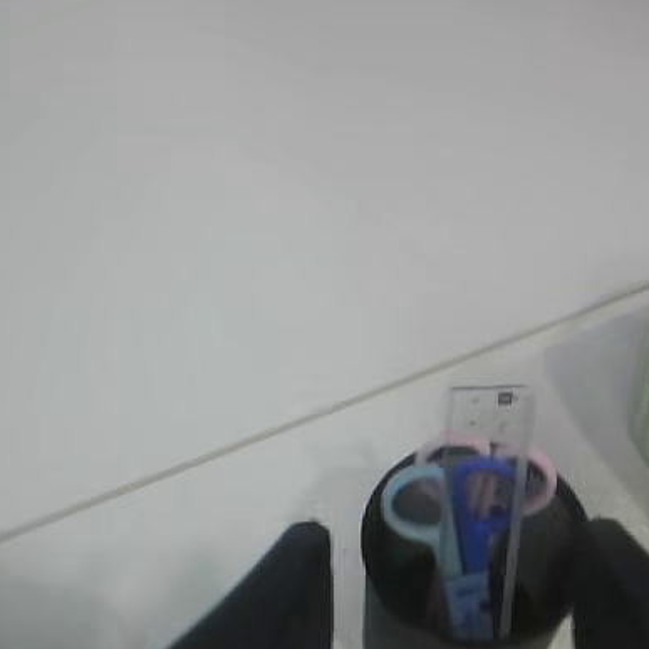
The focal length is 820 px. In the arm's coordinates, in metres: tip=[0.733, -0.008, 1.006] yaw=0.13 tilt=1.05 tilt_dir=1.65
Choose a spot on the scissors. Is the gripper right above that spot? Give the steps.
Scissors: at (542, 483)
Where the gripper would land: below the image
Error right in the image ≈ 0.046 m
Error up in the image ≈ 0.101 m
Image right, in the arm's axes = (cos(yaw), sin(yaw)) = (cos(0.13), sin(0.13)) = (0.992, 0.130)
Image up, in the arm's axes = (-sin(yaw), cos(yaw)) = (-0.130, 0.992)
Move = error right · image right + error up · image up = 0.046 · (0.992, 0.130) + 0.101 · (-0.130, 0.992) = (0.033, 0.106) m
Goal = tip + move = (0.733, -0.008) + (0.033, 0.106) = (0.766, 0.098) m
Length of the move = √(0.033² + 0.106²) = 0.111 m
Lined up (within 0.02 m)? 0.111 ≥ 0.02, so no
